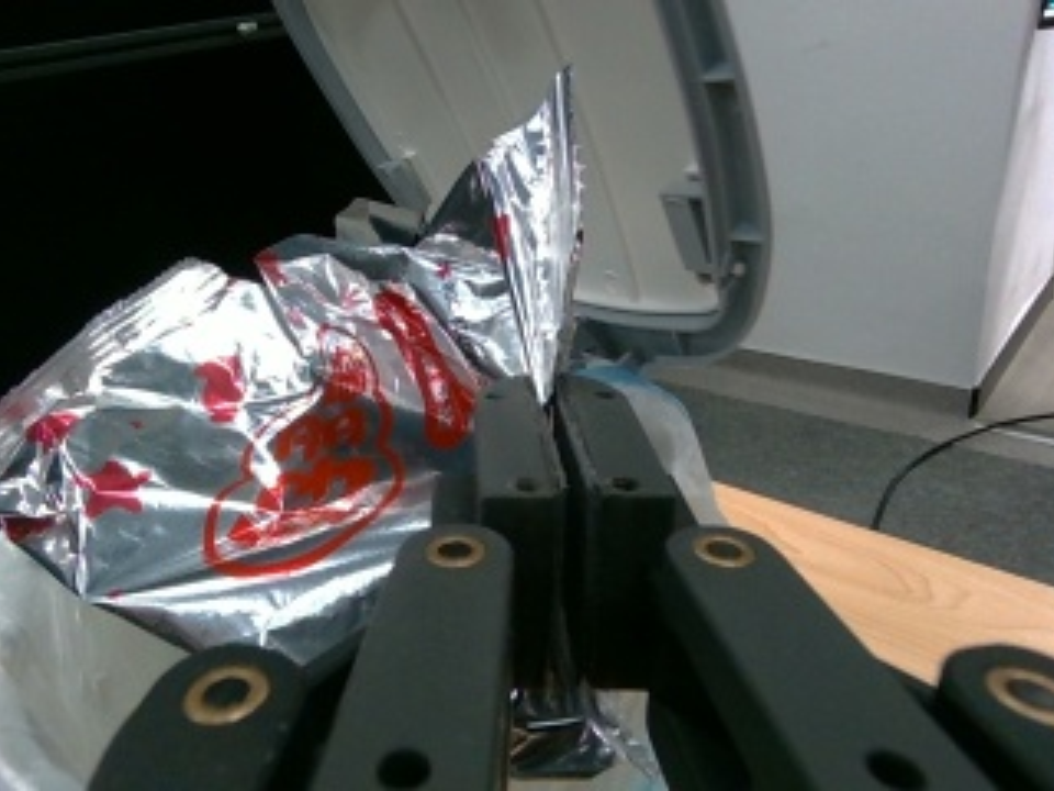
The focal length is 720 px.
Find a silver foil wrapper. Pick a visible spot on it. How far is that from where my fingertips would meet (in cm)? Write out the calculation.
Where the fingertips would meet: pixel (539, 449), depth ≈ 11.2 cm
Silver foil wrapper: pixel (205, 463), depth ≈ 12.3 cm
Ahead = object depth − fingertip depth = 12.3 − 11.2 = 1.1 cm
Right of the fingertips ≈ -5.6 cm
Down from the fingertips ≈ 0.3 cm
Total distance = √(ahead² + right² + down²) = √(1.1² + (-5.6)² + 0.3²) = 5.7 cm
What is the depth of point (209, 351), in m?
0.140
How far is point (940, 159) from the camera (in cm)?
141.7
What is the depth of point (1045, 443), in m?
1.451
